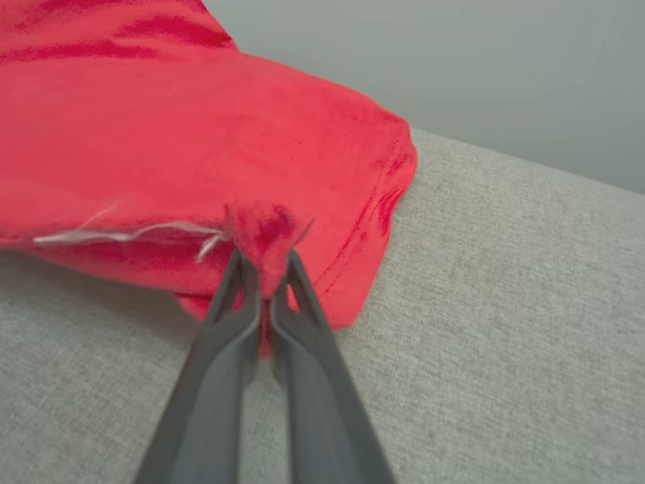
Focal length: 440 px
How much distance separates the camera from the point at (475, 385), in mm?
It's about 168 mm away.
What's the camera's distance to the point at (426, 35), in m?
Roughly 0.421 m from the viewpoint.
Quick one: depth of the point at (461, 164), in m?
Its depth is about 0.263 m.
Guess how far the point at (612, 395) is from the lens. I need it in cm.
17.6 cm from the camera.
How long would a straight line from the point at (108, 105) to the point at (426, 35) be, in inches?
About 12.4 in.
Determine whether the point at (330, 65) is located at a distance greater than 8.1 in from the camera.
Yes
